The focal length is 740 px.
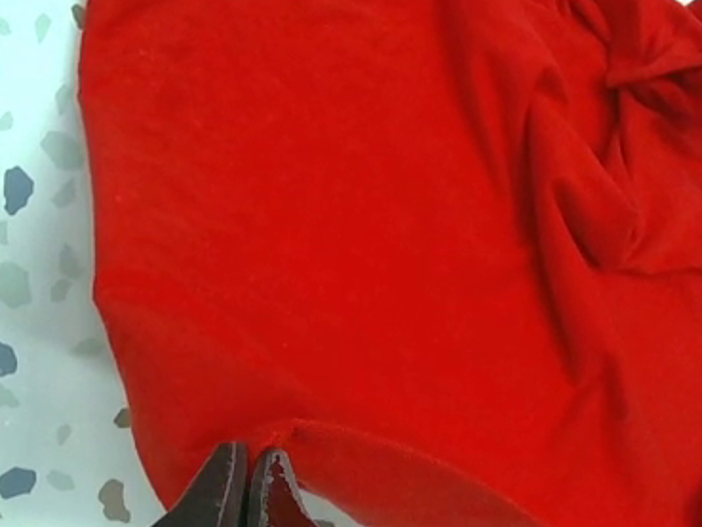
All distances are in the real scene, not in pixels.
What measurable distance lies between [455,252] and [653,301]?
15.1 centimetres

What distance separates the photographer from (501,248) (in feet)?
1.418

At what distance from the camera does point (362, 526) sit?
349 mm

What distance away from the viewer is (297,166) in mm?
382

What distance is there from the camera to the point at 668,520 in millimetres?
440

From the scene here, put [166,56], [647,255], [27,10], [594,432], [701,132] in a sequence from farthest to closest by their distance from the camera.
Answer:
[701,132]
[647,255]
[594,432]
[166,56]
[27,10]

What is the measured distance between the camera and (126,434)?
308 mm

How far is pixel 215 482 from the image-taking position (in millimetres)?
116

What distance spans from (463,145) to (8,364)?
10.72 inches

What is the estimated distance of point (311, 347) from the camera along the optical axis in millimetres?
359

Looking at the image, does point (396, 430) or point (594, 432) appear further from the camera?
point (594, 432)

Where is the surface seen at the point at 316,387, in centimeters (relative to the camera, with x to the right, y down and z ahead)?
(-1.7, 6.0, 35.4)

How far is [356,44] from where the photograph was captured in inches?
16.57

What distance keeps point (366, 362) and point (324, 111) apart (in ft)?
0.438

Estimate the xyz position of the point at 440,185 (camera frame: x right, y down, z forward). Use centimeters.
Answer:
(4.9, -4.2, 42.3)

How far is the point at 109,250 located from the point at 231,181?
7.2 centimetres

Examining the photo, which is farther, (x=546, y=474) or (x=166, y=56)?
(x=546, y=474)

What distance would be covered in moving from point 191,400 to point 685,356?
0.331m

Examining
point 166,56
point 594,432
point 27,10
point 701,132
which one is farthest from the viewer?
point 701,132

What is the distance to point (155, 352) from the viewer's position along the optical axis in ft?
1.014

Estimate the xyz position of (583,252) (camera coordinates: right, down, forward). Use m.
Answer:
(0.138, -0.006, 0.458)

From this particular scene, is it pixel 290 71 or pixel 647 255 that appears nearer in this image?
pixel 290 71

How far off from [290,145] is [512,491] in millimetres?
215
